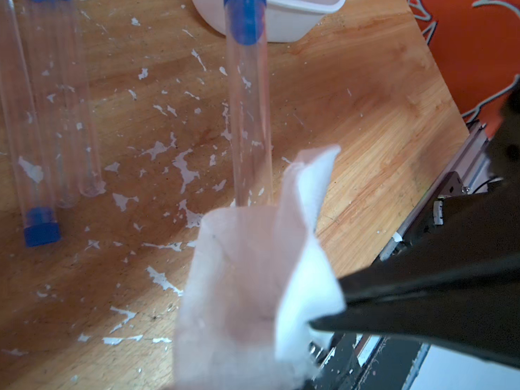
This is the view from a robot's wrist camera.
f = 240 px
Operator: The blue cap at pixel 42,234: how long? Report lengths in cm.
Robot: around 2.4 cm
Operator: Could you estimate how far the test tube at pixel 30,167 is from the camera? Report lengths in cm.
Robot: around 15.1 cm
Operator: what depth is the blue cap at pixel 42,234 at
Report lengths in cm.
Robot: around 14.0 cm
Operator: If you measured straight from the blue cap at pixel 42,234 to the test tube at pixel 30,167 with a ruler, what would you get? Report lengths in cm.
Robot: around 4.4 cm
